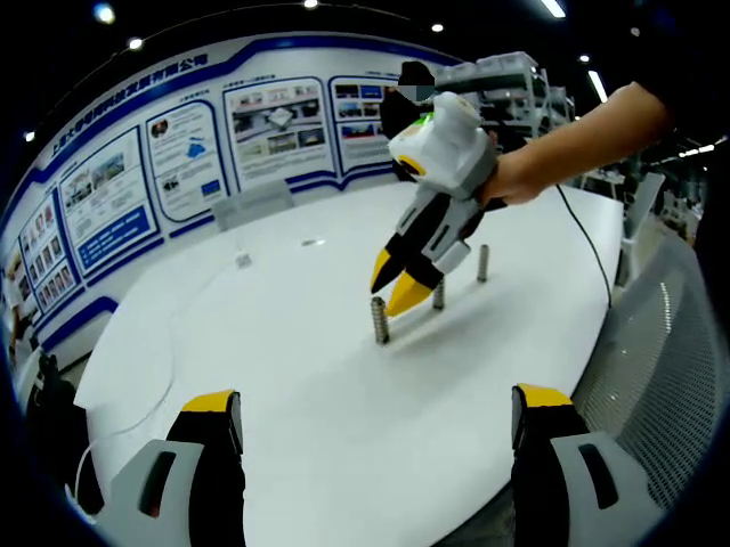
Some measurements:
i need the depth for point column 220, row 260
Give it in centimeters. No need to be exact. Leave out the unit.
60
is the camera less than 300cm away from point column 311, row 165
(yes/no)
Yes
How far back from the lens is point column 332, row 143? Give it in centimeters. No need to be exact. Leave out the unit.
208
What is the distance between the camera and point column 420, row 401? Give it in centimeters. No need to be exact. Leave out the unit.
20
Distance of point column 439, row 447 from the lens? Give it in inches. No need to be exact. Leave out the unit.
6
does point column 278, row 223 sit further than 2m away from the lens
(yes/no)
No
